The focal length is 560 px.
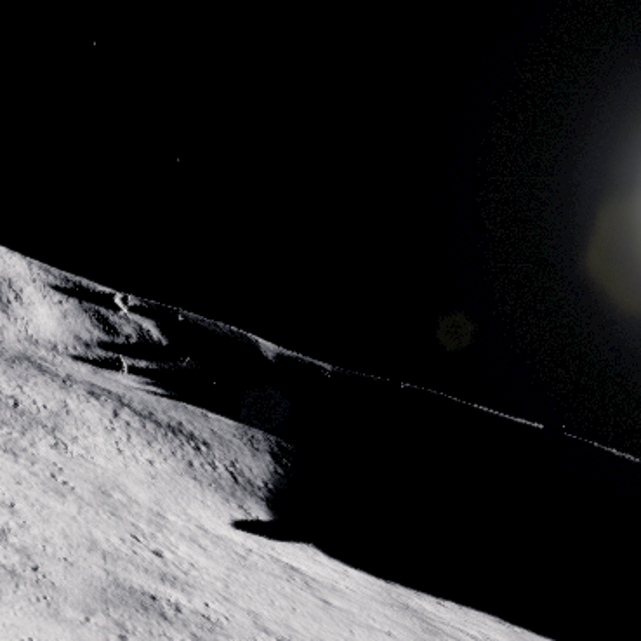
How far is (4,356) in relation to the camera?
71.6 metres

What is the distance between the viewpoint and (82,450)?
47.5 metres

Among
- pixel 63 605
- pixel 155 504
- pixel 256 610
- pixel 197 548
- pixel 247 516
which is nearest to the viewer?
pixel 63 605

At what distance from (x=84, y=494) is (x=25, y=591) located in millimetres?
16918

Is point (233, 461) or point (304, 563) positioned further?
point (233, 461)

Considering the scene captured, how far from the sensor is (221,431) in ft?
246

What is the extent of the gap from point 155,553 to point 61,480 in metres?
11.4

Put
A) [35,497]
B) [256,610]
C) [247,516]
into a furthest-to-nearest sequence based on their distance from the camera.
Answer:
[247,516]
[35,497]
[256,610]

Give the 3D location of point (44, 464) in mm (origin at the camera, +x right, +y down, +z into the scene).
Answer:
(-18419, 10086, 38904)

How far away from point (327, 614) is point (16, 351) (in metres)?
64.6

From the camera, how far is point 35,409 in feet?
173

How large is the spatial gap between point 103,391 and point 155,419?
837 centimetres

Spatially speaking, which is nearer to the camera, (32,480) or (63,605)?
(63,605)

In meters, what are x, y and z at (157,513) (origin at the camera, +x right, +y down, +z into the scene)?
(-11.19, 13.76, 39.08)

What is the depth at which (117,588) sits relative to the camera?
22.5 m

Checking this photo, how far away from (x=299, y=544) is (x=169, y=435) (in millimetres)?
22565

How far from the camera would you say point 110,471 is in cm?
4538

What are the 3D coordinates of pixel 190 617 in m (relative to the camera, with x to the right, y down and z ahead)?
(-5.12, 12.06, 21.94)

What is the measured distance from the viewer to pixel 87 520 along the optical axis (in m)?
30.5

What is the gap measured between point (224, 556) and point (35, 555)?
13236 millimetres

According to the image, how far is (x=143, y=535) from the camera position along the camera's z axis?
3133 cm

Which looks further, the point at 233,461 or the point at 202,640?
the point at 233,461

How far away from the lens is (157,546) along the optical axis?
30.3 meters
